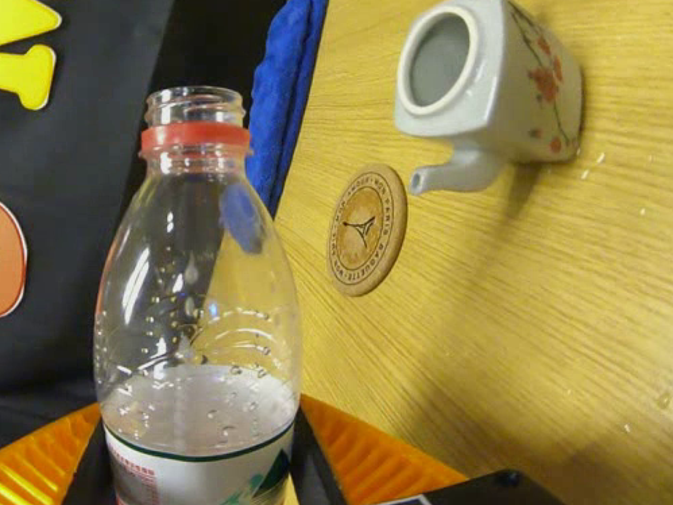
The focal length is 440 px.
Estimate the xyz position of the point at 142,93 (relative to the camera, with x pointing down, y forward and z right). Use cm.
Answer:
(-24.2, 48.9, -24.8)

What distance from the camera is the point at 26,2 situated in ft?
1.229

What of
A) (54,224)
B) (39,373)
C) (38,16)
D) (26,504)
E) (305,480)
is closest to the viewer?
(26,504)

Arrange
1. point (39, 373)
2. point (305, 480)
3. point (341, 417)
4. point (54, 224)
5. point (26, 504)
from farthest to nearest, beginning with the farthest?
point (39, 373)
point (54, 224)
point (341, 417)
point (305, 480)
point (26, 504)

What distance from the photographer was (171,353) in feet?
0.290

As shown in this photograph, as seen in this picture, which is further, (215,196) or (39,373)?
(39,373)

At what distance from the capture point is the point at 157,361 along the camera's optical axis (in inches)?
3.46

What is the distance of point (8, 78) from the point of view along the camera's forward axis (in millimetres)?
417

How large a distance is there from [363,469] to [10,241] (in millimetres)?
661

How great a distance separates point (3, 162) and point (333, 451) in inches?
25.04

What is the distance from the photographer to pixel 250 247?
9.7 cm

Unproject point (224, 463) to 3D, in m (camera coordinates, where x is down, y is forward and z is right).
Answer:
(0.059, 0.091, -0.023)

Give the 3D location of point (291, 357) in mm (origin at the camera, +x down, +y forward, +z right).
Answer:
(31, 108, -10)

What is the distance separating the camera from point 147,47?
0.468 m

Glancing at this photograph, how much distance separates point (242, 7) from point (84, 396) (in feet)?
2.685

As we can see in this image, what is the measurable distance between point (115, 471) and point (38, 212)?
0.579 metres

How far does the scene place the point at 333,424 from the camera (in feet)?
0.394

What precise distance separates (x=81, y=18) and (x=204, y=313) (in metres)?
0.581

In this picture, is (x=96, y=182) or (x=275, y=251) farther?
(x=96, y=182)

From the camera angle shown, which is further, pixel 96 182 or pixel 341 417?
pixel 96 182

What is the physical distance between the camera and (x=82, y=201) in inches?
20.67

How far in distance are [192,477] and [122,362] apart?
38mm

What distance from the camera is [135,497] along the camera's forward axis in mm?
91
